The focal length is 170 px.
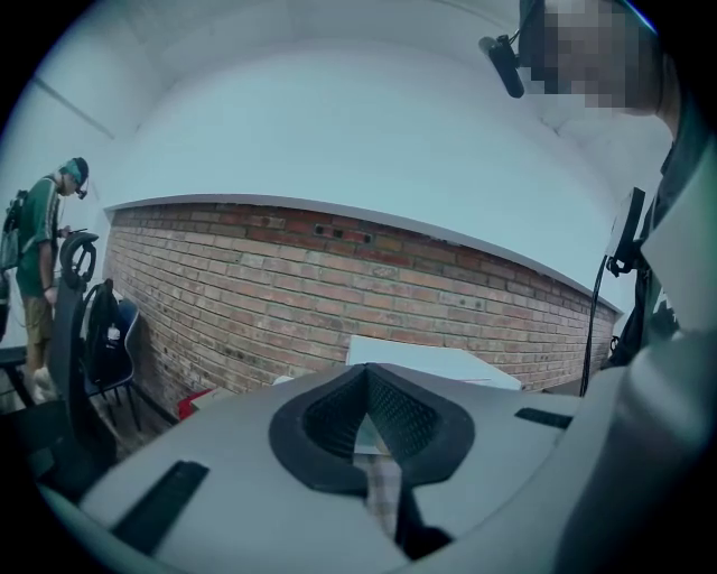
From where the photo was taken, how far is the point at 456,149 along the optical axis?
0.560 metres

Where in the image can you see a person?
[44,259]

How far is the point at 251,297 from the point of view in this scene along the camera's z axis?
64.4 centimetres

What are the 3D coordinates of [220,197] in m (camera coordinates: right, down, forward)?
(-0.600, -0.370, 0.557)

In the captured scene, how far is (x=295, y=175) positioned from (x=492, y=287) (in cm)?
95.6

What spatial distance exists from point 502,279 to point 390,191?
2.204ft

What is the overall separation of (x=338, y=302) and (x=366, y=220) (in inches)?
13.83

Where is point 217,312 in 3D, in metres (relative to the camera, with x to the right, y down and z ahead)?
(-0.650, 0.129, 0.637)

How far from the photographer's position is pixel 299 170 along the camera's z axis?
529mm

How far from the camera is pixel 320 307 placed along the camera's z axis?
64.9 centimetres

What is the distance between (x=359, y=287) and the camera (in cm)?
65.7

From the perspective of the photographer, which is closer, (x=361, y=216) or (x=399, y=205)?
(x=399, y=205)

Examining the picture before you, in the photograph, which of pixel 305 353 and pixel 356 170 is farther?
pixel 305 353

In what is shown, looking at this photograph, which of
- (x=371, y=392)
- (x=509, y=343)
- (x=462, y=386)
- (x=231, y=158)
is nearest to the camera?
(x=462, y=386)

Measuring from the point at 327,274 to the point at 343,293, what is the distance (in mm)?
97

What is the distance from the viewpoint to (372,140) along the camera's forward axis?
54.5 cm

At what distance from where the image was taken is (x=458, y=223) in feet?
1.775

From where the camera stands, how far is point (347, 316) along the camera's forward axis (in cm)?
65.0
